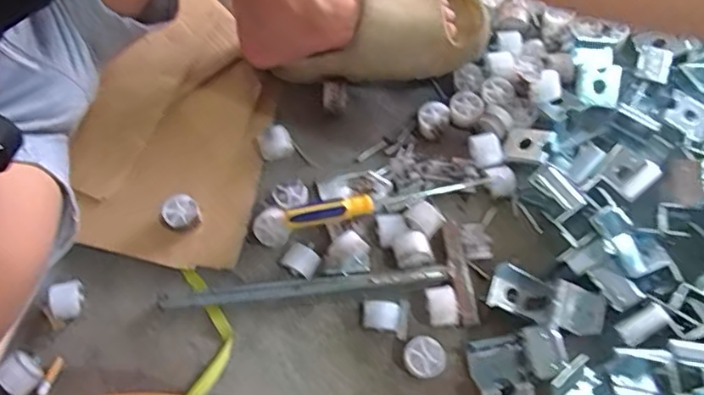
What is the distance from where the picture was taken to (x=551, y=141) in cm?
63.0

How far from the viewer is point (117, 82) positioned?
0.645 meters

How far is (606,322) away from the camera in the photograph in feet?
1.772

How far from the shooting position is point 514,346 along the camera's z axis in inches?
21.20

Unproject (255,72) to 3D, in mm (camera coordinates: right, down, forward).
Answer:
(-115, -149, 699)

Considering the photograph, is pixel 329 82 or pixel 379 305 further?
pixel 329 82

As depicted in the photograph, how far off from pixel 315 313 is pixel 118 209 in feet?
0.747

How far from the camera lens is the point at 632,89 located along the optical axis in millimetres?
674

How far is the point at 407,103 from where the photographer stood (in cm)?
69.1

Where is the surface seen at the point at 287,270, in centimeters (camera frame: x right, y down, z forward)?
(-6.6, 7.5, 60.0)

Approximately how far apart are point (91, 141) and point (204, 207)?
14.0 cm

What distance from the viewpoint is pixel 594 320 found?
54.2 centimetres

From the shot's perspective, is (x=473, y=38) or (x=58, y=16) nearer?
(x=58, y=16)

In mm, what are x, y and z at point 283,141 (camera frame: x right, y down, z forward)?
(-74, -61, 633)

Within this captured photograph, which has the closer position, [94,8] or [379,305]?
[94,8]

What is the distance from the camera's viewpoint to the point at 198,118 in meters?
0.652

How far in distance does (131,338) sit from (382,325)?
9.70 inches

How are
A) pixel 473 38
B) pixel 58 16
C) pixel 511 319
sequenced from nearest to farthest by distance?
pixel 58 16, pixel 511 319, pixel 473 38

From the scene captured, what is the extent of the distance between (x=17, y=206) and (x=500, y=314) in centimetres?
42.3

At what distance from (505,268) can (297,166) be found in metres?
0.246

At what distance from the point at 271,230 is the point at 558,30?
41.7 cm

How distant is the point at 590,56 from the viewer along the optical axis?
2.242 ft

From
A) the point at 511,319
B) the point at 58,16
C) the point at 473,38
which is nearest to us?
the point at 58,16
